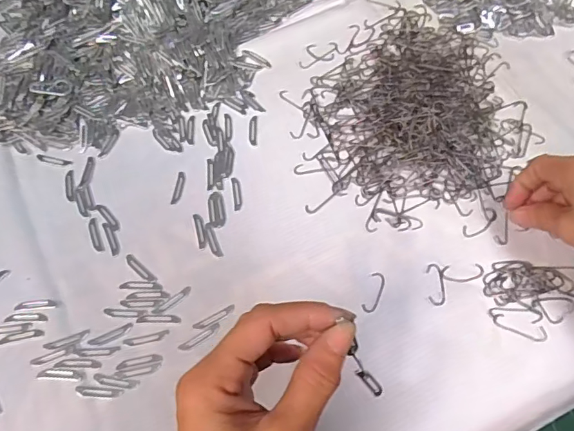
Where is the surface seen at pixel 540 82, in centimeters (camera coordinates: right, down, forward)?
(23.9, -12.6, 44.7)

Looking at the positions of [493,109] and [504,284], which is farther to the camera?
[493,109]

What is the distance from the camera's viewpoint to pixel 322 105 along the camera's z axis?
0.447 m

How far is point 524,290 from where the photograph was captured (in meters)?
0.368

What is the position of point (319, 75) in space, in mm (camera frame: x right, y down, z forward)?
(32, -137, 463)

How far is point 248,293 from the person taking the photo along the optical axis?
377 mm

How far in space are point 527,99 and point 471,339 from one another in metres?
0.236

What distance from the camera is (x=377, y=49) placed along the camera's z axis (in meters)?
0.467

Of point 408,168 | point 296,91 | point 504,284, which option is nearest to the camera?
point 504,284

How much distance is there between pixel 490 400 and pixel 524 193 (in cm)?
15.3

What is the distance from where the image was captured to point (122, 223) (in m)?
0.408

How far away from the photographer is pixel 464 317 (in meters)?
0.362

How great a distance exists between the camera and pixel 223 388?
200mm

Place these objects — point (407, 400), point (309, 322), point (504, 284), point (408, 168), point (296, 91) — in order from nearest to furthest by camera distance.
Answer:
point (309, 322)
point (407, 400)
point (504, 284)
point (408, 168)
point (296, 91)

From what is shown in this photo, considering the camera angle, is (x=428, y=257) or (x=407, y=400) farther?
(x=428, y=257)

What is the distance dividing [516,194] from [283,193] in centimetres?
18.6

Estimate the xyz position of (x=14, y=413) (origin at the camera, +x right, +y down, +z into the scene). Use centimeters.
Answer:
(-20.2, 14.7, 34.9)

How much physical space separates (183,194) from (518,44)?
1.166 feet

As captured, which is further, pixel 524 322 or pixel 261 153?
pixel 261 153

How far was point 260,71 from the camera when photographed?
18.42 inches

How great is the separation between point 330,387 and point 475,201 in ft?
0.835

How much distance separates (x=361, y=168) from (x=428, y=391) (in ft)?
0.619

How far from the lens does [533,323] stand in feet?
1.170
